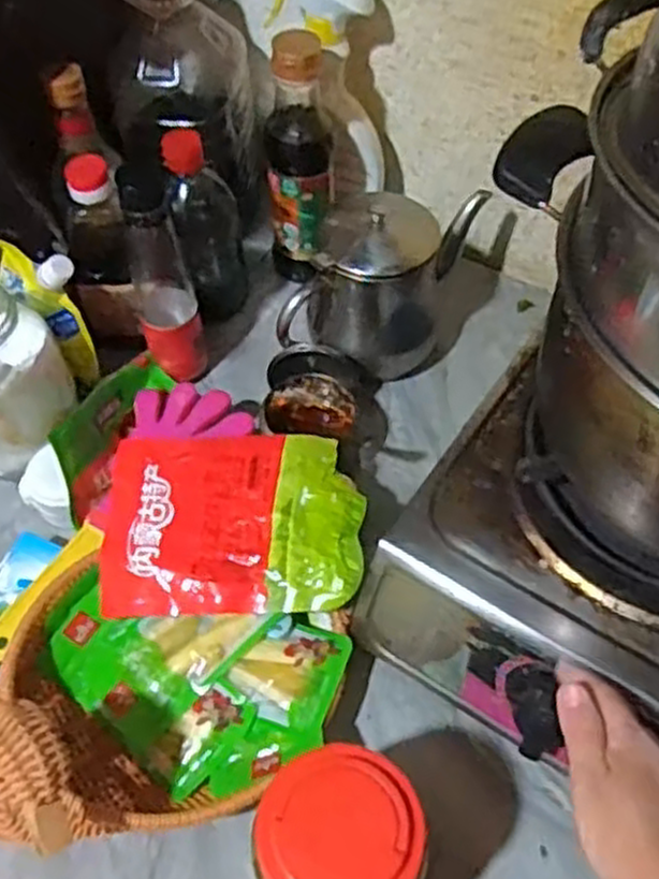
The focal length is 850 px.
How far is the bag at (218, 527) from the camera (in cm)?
63.8
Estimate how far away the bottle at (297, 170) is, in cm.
77.6
